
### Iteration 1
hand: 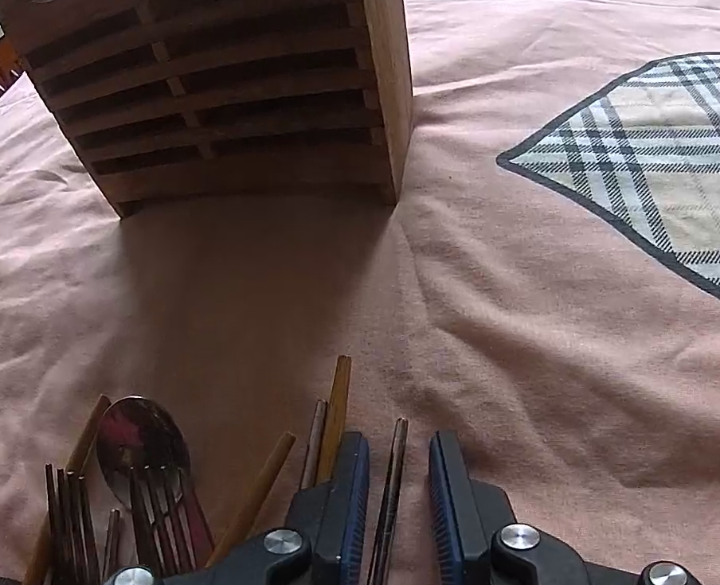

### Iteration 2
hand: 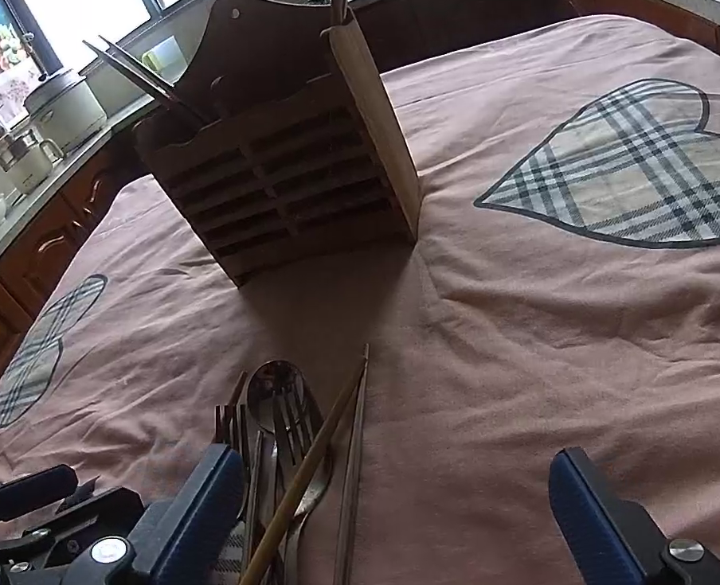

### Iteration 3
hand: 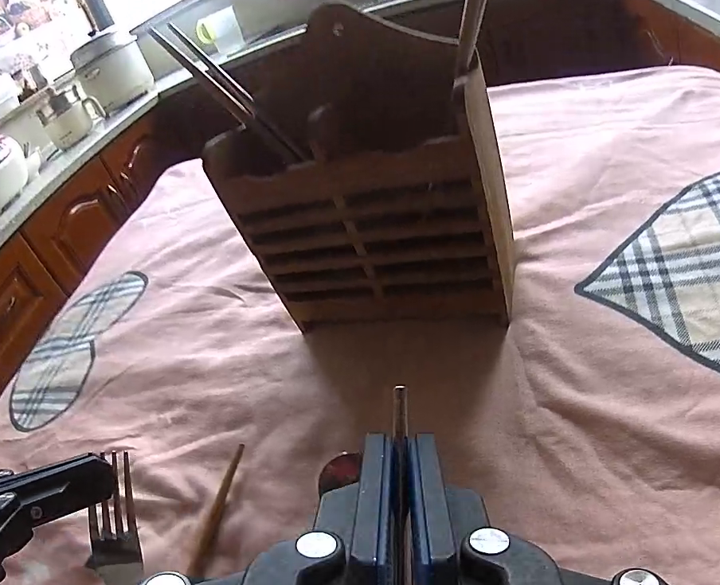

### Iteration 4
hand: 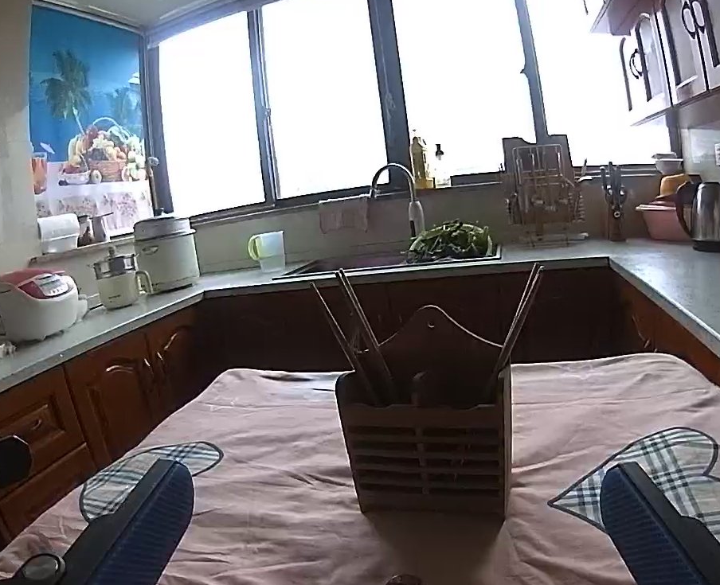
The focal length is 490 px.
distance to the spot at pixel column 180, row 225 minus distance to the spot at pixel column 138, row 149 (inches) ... -20
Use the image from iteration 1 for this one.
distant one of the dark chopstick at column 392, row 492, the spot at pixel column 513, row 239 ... spot at pixel column 513, row 239
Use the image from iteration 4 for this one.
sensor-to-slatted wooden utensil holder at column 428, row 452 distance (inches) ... 16
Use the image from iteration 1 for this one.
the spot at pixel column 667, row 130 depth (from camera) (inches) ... 7
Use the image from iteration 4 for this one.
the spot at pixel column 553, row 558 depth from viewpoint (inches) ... 13
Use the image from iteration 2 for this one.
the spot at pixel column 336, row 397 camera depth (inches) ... 9
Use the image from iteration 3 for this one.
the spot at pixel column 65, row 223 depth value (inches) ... 45
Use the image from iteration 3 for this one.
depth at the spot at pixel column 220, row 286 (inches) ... 16
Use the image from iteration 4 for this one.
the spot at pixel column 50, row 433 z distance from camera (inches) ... 42
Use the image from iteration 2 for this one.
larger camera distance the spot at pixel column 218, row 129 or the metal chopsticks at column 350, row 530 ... spot at pixel column 218, row 129
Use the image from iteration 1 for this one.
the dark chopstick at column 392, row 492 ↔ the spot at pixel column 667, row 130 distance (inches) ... 8
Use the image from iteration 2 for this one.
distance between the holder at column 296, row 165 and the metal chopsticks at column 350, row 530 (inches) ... 8
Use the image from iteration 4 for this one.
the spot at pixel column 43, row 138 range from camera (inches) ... 70
